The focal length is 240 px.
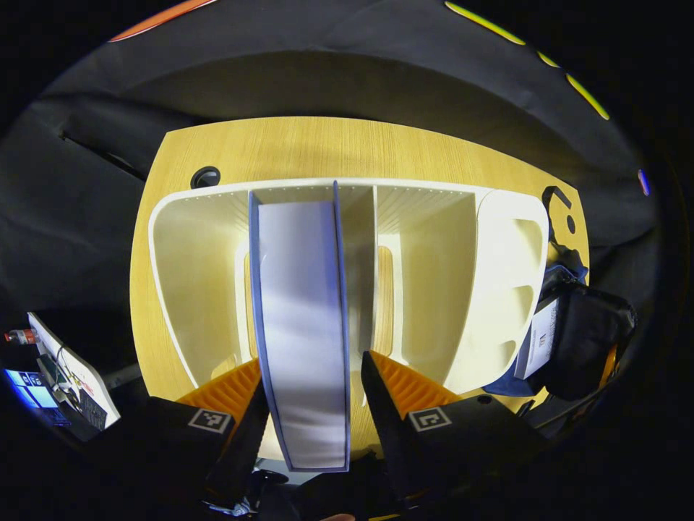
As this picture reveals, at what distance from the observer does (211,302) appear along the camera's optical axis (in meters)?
0.212

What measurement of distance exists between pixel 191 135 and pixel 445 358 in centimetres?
53.9

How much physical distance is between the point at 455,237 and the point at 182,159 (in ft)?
1.402

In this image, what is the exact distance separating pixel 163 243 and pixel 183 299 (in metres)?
0.059

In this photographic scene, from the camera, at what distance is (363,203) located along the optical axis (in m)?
0.158

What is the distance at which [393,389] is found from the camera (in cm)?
9.6

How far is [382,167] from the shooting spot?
329 millimetres

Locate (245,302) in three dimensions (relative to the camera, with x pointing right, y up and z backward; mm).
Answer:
(-136, -65, -283)

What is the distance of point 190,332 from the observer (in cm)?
15.9

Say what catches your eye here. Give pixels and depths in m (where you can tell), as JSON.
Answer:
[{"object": "cream plastic bookshelf", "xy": [507, 289], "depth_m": 0.168}, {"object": "wooden desk", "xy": [290, 148], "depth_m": 0.314}, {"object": "upright blue-covered book", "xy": [301, 325]}]

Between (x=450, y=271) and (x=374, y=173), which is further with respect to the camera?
(x=374, y=173)

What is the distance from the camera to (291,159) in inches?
12.33

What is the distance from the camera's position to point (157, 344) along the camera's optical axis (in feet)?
0.839

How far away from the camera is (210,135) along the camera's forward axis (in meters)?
0.297

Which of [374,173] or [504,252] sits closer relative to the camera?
[504,252]

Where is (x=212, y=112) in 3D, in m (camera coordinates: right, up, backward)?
(-0.226, 0.303, -0.273)

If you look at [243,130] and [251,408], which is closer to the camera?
[251,408]

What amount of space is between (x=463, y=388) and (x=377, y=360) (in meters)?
0.148
